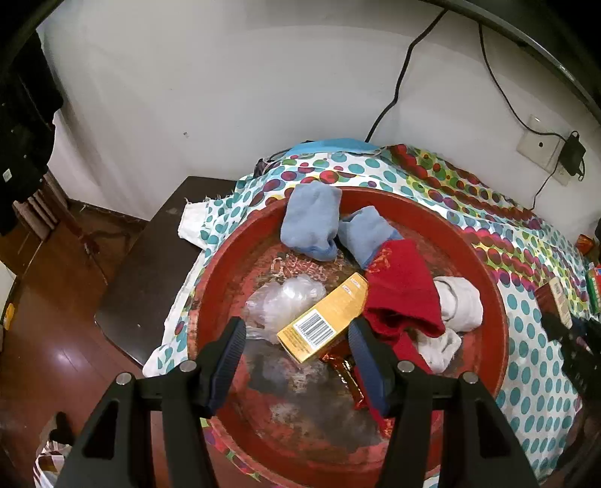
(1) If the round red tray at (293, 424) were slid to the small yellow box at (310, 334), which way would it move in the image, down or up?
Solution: Up.
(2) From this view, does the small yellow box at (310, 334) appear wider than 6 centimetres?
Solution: No.
